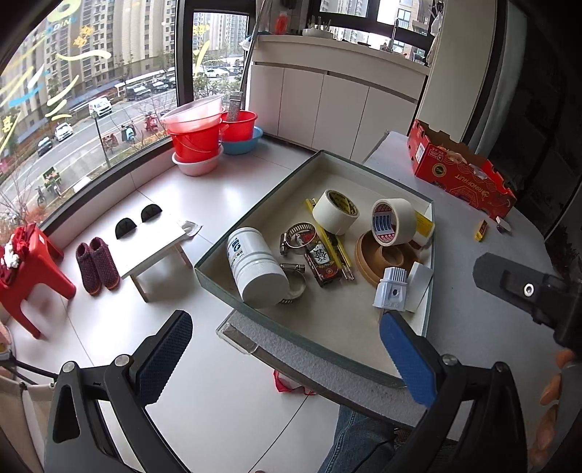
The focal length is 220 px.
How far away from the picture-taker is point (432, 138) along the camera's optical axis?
50.8 cm

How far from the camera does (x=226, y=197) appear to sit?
1.127m

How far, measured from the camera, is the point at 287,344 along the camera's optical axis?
180 mm

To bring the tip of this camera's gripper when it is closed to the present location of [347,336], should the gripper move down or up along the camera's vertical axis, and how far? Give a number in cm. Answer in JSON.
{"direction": "down", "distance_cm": 4.5}

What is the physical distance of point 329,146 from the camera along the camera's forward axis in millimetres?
1354

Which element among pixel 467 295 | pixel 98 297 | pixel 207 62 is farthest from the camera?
pixel 207 62

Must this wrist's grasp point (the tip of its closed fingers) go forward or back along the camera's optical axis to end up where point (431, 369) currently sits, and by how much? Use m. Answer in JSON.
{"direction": "back", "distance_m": 0.072}

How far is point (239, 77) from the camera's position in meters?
1.256

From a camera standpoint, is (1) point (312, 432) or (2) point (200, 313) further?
(2) point (200, 313)

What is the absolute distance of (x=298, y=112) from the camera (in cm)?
130.0

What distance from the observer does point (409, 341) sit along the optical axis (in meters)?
0.076

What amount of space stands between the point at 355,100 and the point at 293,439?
5.182ft

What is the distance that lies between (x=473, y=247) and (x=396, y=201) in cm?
23.8

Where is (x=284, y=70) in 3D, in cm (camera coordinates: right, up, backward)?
(-0.9, 115.7, -111.3)

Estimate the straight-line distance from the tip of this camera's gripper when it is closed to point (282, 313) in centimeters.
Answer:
6.9

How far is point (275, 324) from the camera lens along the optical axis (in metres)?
0.160

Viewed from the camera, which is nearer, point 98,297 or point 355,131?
point 98,297

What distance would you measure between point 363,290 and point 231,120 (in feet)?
4.893

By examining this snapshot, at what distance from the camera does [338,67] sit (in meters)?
0.954

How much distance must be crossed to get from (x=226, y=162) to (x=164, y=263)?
0.820m

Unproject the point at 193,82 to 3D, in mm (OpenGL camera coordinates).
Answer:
(-609, 1097, -1080)

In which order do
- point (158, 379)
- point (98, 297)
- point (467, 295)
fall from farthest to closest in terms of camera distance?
point (98, 297), point (467, 295), point (158, 379)

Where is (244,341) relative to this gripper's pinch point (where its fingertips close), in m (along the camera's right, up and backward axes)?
(-0.036, -0.047, -0.051)

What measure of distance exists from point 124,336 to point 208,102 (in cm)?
115.5

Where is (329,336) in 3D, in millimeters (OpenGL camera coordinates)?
(39, -79, -186)

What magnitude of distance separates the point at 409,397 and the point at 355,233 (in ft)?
0.660
